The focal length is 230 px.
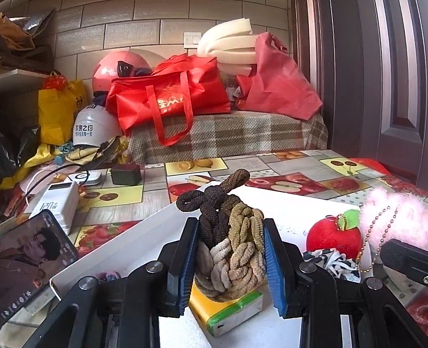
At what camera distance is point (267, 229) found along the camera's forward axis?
0.339 ft

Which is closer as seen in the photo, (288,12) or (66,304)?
(66,304)

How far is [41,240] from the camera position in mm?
194

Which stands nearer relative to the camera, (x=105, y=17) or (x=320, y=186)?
(x=320, y=186)

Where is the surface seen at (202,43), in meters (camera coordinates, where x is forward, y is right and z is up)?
(0.752, -0.050, 0.486)

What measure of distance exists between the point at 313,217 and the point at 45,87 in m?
0.897

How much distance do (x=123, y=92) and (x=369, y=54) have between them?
98.5 centimetres

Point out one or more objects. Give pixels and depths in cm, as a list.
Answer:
- white tray (114, 247): 22.0 cm
- tissue pack (232, 310): 15.2 cm

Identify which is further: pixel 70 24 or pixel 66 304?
pixel 70 24

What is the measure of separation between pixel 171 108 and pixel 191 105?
6.2 centimetres

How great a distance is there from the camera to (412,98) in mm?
546

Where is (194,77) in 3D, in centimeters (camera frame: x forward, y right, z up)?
(67.9, -6.5, 30.8)

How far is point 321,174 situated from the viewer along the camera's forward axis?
0.512 meters

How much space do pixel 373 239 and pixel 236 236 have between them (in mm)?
87

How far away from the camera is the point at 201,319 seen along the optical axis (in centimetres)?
15.3

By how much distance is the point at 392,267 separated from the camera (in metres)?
0.096

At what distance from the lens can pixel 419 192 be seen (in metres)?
0.357

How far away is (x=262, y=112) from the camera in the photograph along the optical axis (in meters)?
0.786
